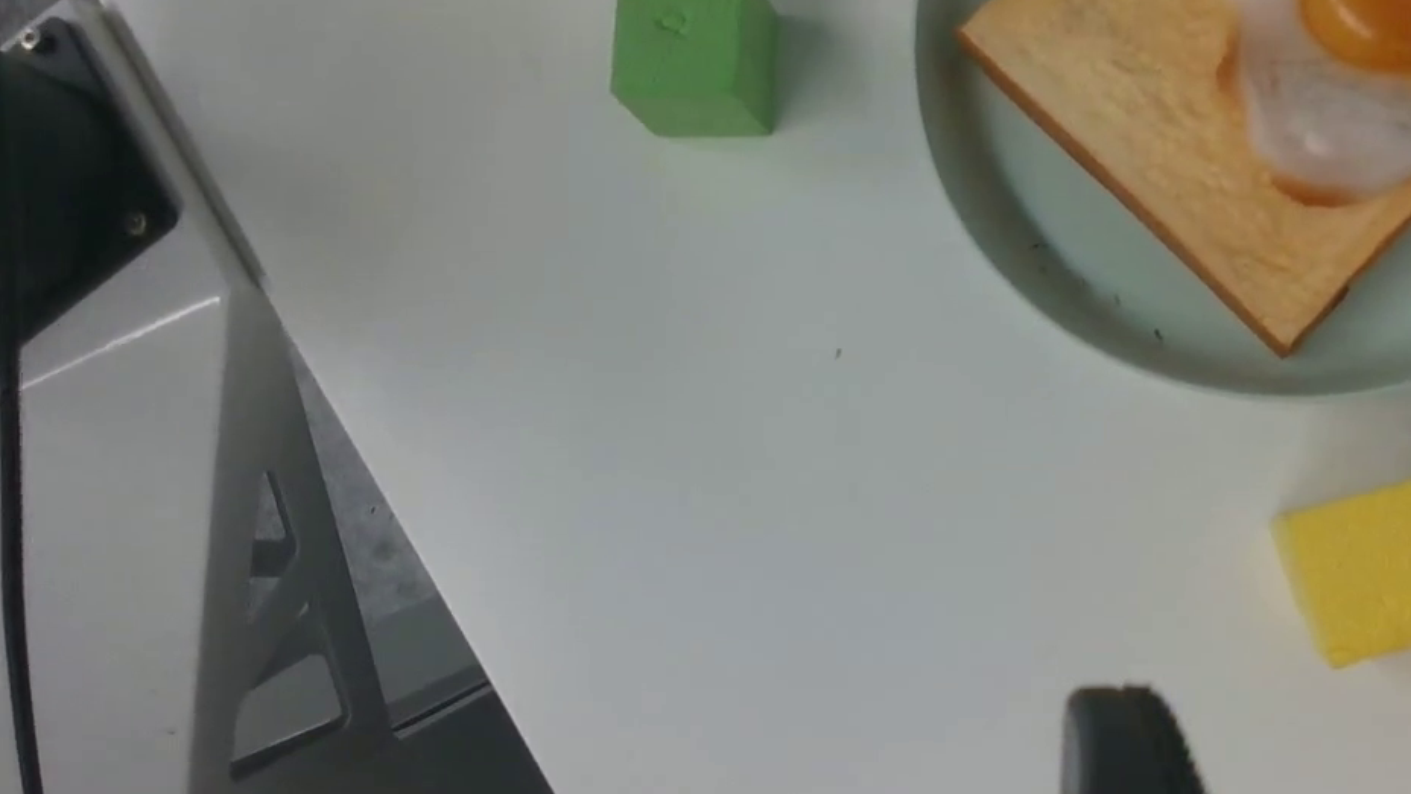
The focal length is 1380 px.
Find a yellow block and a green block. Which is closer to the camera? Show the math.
Yellow block: at (1372, 549), depth: about 30.3 cm
Green block: at (697, 28), depth: about 35.4 cm
Compare the depths: 30.3 < 35.4
Closer: yellow block
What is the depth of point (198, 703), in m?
0.469
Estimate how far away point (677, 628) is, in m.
0.377
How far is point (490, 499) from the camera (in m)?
0.394
